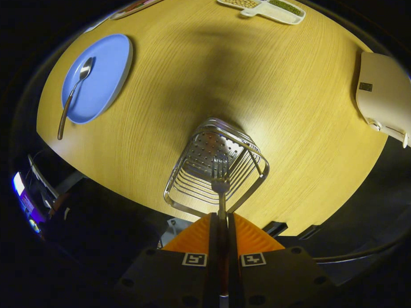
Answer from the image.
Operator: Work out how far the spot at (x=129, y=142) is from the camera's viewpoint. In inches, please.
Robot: The camera sees the spot at (x=129, y=142) at a depth of 8.9 in.
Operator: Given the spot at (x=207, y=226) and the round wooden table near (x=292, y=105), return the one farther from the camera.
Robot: In this photo, of the spot at (x=207, y=226) and the round wooden table near (x=292, y=105), the more distant one is the round wooden table near (x=292, y=105).
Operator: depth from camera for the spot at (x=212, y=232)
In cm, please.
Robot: Seen from the camera, the spot at (x=212, y=232) lies at a depth of 9.9 cm.
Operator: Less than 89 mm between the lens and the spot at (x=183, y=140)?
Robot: No
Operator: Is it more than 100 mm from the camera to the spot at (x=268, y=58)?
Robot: Yes
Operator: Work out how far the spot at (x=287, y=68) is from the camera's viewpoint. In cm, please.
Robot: The z-distance from the camera to the spot at (x=287, y=68) is 15.1 cm.
